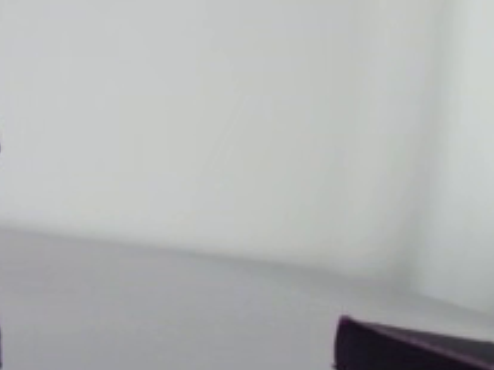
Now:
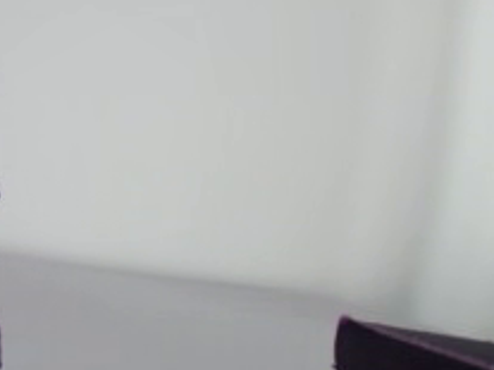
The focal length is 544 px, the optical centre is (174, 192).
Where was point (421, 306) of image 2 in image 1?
[420, 281]
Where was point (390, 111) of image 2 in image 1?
[385, 86]
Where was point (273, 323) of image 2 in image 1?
[272, 294]
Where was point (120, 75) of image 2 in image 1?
[118, 49]
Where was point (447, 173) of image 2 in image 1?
[443, 148]
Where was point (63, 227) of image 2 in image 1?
[60, 203]
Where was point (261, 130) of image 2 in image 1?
[258, 104]
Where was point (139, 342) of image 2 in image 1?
[138, 308]
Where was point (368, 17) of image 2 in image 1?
out of view
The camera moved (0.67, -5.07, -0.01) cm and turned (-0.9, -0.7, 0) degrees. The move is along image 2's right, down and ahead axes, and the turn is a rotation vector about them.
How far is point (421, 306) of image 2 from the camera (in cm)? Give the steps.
Same point in image 1: (420, 281)
Lens distortion: too large to triangulate
Depth by eye ≈ 83.3 cm
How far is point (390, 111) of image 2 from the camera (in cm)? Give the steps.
Same point in image 1: (385, 86)
Lens distortion: too large to triangulate
Depth by eye ≈ 76.4 cm
